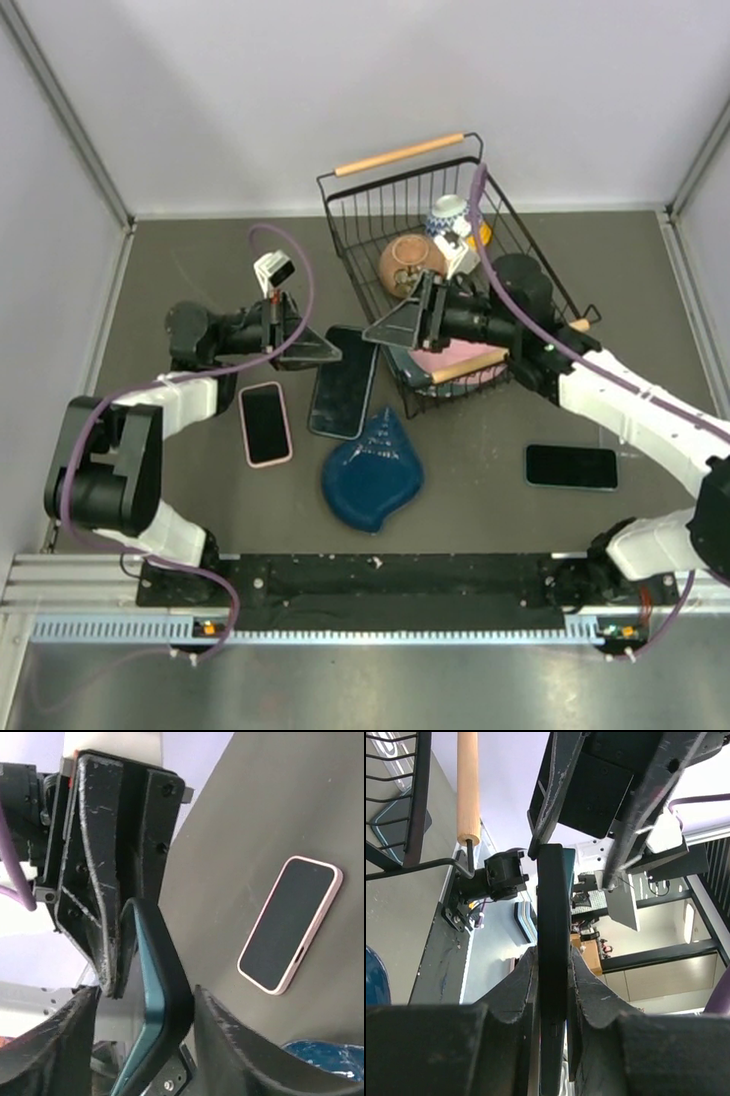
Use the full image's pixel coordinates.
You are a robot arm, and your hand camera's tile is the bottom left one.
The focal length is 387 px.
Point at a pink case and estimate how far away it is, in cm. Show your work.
Position in the image: (289, 924)
Edges: (257, 985), (319, 860)
Apparent size = sqrt((319 - 257)**2 + (985 - 860)**2) = 140 px
Actual size ~ 15.2 cm
Depth = focal length * actual size / apparent size = 387 * 15.2 / 140 = 42.0 cm
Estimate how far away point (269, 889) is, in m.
0.475
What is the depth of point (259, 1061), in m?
0.080
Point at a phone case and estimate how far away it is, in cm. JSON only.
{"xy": [170, 981], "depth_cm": 14.0}
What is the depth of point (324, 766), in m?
0.449
